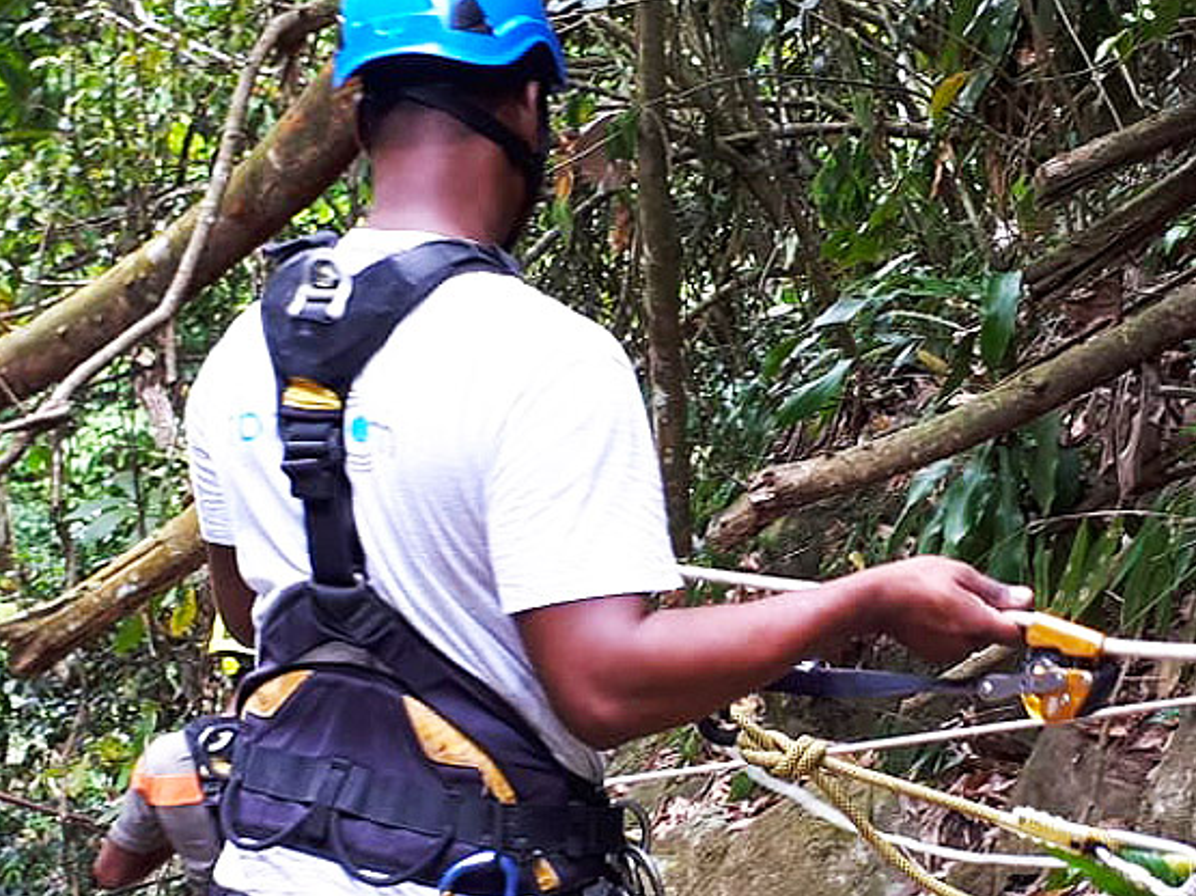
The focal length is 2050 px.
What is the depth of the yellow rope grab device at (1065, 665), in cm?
133.3
